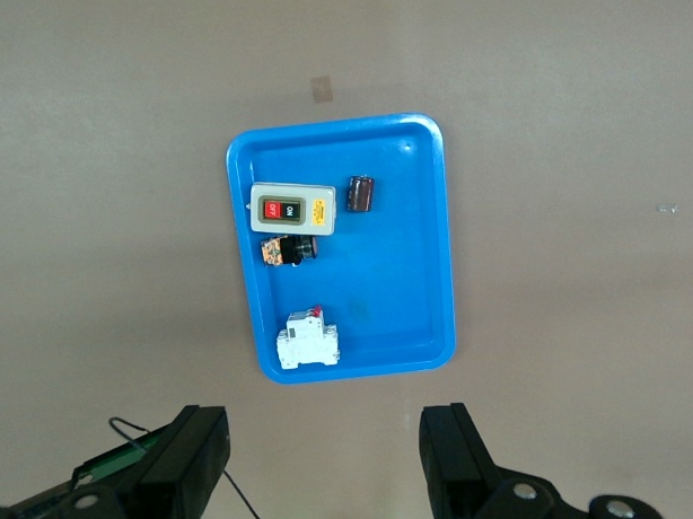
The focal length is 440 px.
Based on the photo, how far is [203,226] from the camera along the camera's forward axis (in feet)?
1.882

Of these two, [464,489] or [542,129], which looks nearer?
[464,489]

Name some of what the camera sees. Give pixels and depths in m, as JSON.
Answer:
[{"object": "blue tray", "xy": [433, 270], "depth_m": 0.573}]

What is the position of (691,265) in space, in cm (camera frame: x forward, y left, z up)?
(58.3, -46.8, -0.8)

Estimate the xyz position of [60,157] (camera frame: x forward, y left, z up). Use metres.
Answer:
(0.555, 0.363, 0.129)

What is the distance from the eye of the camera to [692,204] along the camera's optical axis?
56.5 cm

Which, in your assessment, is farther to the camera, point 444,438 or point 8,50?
point 8,50

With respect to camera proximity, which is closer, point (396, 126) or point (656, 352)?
point (396, 126)

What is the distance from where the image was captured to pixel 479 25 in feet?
1.708

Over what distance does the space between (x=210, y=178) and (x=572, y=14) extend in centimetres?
48.5

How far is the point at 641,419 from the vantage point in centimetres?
63.3

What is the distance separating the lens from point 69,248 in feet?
1.904

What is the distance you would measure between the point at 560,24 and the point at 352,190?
318mm

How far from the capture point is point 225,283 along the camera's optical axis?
59.0cm

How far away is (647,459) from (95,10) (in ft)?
3.177

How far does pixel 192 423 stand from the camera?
5.73 inches

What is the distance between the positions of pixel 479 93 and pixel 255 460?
0.598 m

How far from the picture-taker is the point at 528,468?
65.0 centimetres
